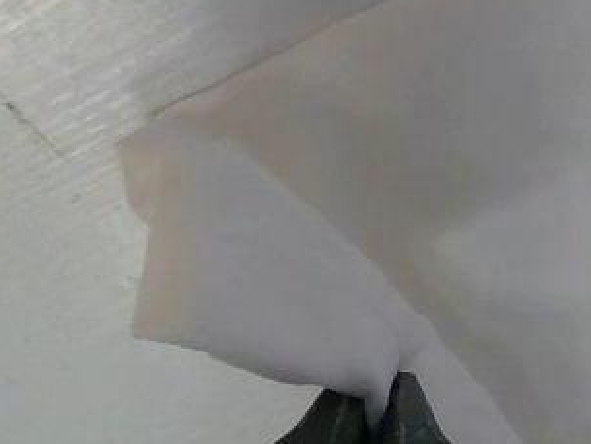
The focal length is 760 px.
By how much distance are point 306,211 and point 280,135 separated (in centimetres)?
1.8

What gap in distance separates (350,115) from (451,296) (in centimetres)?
5.4

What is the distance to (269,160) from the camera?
0.579ft

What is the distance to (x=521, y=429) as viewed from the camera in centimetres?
21.1

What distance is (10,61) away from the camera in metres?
0.17

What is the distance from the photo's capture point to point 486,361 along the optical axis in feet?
0.66

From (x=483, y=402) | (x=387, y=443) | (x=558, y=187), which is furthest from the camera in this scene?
(x=483, y=402)

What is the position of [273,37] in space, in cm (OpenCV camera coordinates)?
(-0.4, -3.8, 16.5)

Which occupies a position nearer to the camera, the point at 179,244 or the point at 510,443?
the point at 179,244

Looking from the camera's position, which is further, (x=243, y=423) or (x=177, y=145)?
(x=243, y=423)

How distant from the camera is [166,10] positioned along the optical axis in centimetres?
16.3

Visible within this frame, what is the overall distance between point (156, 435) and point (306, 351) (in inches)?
2.86

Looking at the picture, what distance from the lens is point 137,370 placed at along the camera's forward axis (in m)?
0.20

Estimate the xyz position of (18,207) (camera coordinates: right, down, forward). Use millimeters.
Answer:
(-61, -3, 181)

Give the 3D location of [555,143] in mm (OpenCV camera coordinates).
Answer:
(61, -19, 173)

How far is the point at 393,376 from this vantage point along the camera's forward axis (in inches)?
5.40

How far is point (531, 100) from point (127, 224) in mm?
97

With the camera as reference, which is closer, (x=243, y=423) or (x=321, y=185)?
(x=321, y=185)

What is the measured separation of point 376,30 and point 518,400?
4.32 inches

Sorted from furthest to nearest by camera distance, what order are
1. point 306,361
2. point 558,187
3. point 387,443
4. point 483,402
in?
point 483,402, point 558,187, point 306,361, point 387,443

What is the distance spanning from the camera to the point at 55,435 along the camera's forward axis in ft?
0.68

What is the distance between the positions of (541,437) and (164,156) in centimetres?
13.2

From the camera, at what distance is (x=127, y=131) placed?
6.83 inches
